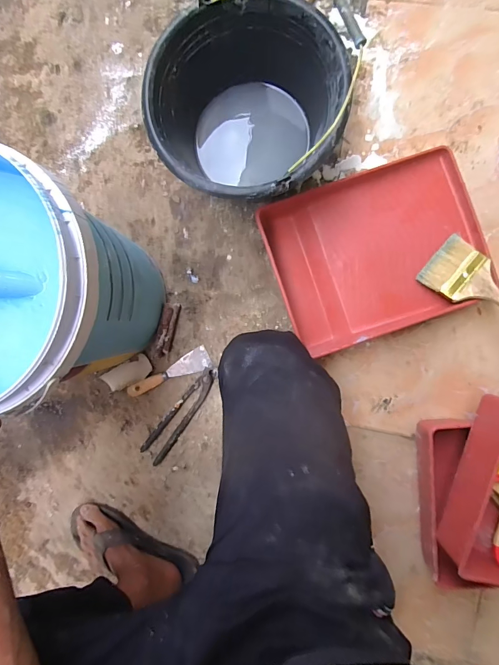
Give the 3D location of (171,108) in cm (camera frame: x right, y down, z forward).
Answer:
(-12.7, -36.4, 58.9)

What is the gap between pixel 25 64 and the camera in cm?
74.9

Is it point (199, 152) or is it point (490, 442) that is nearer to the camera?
point (490, 442)

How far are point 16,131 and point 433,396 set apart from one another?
0.993 m

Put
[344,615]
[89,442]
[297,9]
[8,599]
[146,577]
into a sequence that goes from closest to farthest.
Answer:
[8,599]
[344,615]
[297,9]
[146,577]
[89,442]

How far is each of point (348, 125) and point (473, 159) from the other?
0.239 metres

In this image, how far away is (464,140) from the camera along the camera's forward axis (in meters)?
0.684

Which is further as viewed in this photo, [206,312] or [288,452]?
[206,312]

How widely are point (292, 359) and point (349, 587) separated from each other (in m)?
0.264

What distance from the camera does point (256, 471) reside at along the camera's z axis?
44.5 cm

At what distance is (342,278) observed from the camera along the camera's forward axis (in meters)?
0.681

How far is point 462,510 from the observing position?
1.846 ft

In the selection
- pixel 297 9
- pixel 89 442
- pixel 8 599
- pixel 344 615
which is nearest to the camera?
pixel 8 599

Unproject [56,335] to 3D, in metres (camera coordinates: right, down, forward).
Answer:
(-0.200, 0.003, 0.377)

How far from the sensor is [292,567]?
1.384 ft

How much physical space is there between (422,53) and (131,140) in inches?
22.66

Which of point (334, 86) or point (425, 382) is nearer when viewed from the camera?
point (334, 86)

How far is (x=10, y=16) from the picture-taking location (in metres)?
0.756

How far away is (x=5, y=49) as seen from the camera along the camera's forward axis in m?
0.755

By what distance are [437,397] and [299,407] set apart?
39.3 cm

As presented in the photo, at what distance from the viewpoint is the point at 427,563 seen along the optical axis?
2.280ft

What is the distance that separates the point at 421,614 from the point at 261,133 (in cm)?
95.8

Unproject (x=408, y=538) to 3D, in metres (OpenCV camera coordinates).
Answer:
(0.299, 0.388, 0.699)
